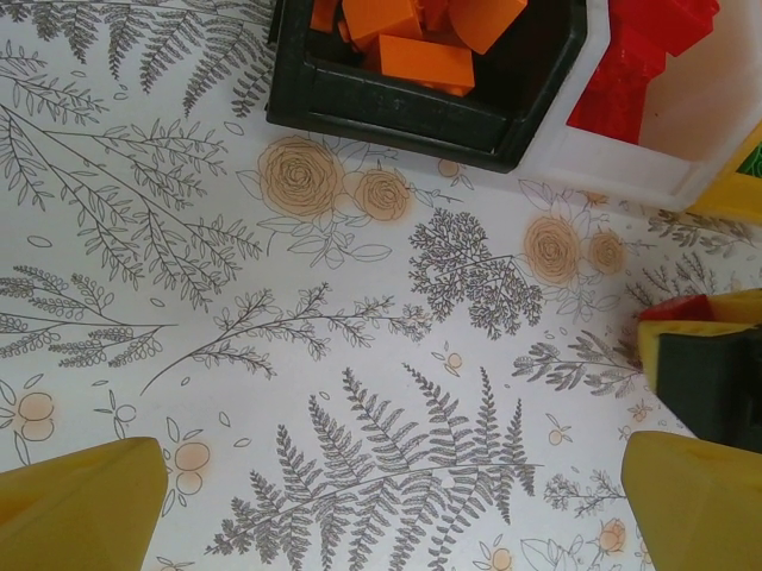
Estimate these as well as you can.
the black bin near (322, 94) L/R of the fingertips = left
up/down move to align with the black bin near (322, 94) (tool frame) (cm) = 6.0 up
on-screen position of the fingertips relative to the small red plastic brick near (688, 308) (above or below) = below
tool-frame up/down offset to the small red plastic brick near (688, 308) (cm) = 5.0 down
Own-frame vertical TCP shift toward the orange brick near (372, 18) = up
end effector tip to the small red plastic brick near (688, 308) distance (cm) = 23.2
